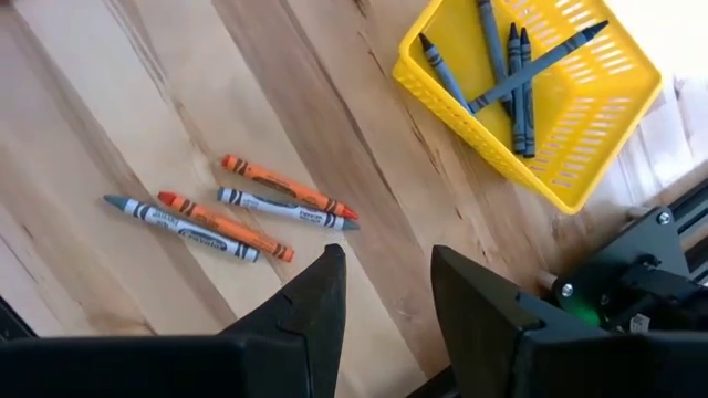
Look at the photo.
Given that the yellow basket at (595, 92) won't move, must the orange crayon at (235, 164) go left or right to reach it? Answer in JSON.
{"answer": "right"}
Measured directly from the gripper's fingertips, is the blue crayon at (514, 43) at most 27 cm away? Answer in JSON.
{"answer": true}
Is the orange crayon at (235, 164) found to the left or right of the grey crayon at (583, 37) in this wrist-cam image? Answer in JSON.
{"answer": "left"}
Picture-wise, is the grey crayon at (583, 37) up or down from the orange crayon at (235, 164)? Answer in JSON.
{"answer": "up"}
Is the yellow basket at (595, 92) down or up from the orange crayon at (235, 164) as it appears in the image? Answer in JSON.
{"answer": "up"}
